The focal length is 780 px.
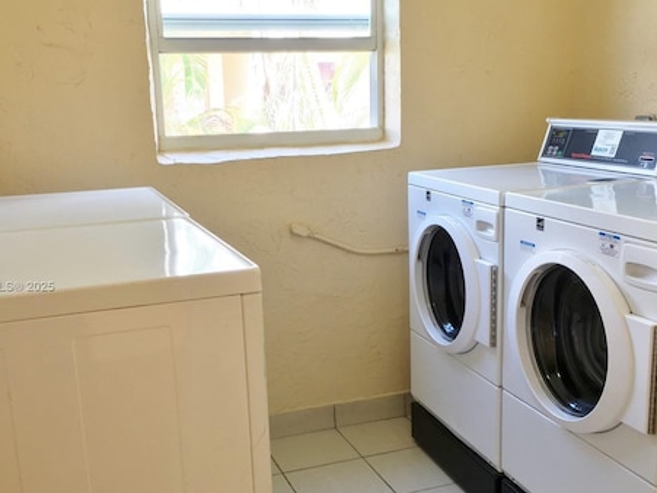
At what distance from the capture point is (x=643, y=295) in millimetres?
1701

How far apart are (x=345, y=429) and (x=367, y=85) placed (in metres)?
1.39

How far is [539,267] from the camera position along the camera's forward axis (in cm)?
204

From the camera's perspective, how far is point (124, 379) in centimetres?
129

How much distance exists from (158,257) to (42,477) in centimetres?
44

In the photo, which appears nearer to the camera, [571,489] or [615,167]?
[571,489]

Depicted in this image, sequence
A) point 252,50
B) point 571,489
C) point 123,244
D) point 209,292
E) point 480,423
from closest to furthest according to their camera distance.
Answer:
point 209,292
point 123,244
point 571,489
point 480,423
point 252,50

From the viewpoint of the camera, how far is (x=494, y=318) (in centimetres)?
231

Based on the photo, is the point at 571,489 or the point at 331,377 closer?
the point at 571,489

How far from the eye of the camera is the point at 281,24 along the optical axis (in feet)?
9.83

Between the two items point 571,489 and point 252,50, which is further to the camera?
point 252,50

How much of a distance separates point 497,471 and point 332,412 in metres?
0.91

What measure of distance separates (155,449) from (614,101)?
239 centimetres

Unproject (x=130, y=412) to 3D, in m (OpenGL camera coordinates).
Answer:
(-0.34, -0.28, -1.30)

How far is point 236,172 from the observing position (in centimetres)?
285

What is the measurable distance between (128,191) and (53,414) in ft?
4.42

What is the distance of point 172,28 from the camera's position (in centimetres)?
288

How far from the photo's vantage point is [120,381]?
1.29 m

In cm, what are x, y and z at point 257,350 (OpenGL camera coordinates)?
(-13, -18, -136)

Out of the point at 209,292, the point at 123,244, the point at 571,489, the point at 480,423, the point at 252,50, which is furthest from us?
the point at 252,50

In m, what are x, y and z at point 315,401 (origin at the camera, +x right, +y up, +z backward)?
(-0.05, -0.63, -3.11)

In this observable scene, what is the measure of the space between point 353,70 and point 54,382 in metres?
2.15

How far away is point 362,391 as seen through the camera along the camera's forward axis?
10.4ft
